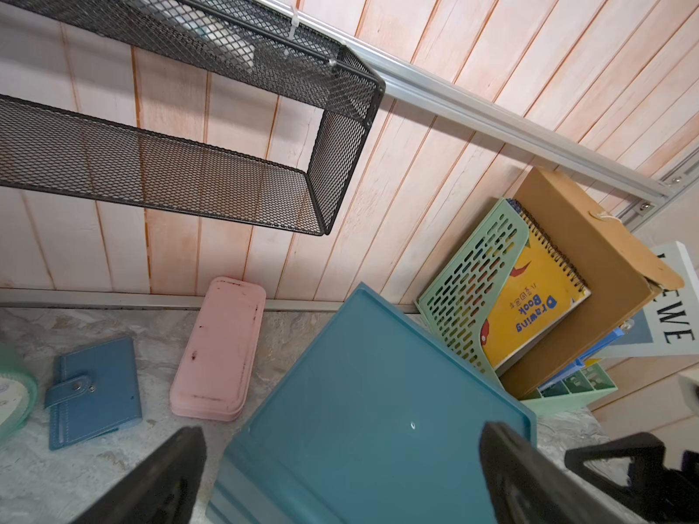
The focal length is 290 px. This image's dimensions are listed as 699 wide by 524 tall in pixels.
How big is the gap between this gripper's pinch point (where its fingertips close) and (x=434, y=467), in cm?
15.2

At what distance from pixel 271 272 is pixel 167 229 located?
168 millimetres

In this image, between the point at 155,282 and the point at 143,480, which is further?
the point at 155,282

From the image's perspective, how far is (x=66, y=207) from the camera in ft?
1.148

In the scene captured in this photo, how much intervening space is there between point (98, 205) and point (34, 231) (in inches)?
3.35

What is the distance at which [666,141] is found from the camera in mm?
551

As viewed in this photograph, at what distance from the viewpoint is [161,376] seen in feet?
1.230

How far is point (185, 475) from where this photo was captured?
0.256 ft

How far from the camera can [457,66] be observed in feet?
1.217

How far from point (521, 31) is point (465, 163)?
0.531 feet

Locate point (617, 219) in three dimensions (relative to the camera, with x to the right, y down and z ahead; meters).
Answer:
(0.341, -0.050, 0.384)

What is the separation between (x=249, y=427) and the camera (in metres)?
0.177

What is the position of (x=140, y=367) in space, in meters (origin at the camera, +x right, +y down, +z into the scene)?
(-0.272, 0.129, 0.372)

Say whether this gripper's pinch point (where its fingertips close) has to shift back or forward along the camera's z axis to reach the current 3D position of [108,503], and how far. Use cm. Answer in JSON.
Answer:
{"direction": "back", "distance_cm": 3.5}

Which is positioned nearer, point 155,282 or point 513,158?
point 155,282

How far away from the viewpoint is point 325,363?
0.226 metres

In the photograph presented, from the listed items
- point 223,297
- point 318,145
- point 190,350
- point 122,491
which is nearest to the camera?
point 122,491

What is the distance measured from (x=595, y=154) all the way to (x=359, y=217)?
0.378m

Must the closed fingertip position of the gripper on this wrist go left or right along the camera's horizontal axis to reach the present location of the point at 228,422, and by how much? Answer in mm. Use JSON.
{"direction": "left", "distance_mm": 153}

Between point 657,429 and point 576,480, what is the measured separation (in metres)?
0.348

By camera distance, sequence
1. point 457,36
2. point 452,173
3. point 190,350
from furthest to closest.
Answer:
point 452,173 > point 190,350 > point 457,36

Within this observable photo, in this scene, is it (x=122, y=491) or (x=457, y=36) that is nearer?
(x=122, y=491)

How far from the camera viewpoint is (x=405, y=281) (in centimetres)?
63.6

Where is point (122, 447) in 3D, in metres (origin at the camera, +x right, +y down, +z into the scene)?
(-0.251, 0.192, 0.314)

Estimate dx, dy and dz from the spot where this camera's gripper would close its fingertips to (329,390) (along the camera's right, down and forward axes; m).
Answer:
(-0.013, 0.036, 0.119)

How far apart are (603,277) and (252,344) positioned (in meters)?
0.459

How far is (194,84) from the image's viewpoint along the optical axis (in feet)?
1.016
